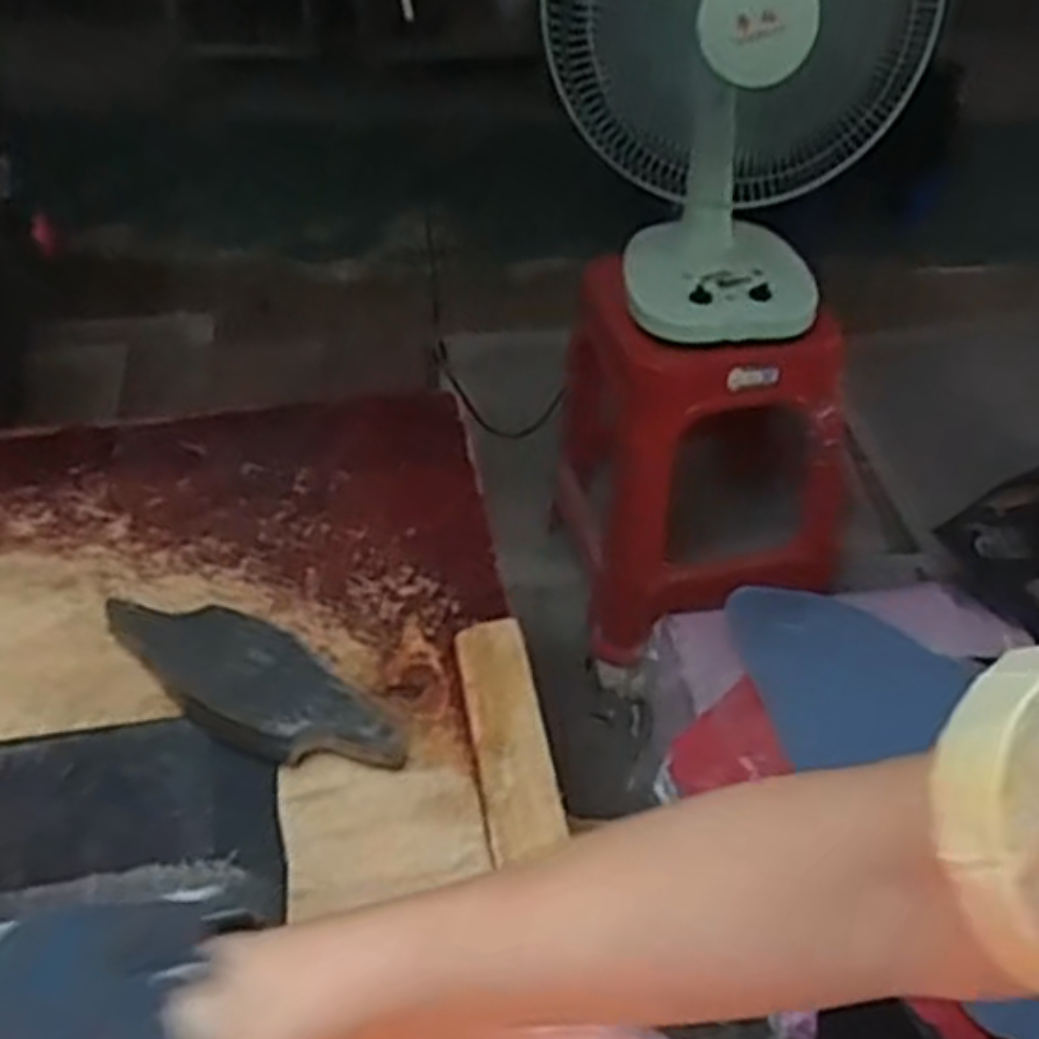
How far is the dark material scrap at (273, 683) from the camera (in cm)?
56.3
